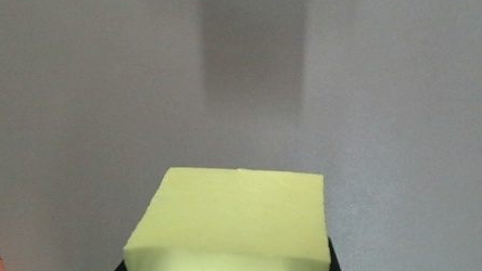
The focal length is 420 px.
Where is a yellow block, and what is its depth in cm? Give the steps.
Pixel: (228, 260)
Edges: (127, 267), (328, 267)
Size in pixels = 328 - 127 = 201 px
True size: about 6.1 cm
Distance = focal length * true size / size in pixels = 420 * 6.1 / 201 = 12.7 cm
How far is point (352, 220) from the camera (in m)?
0.30
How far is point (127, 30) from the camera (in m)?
0.29
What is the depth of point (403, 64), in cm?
27.4
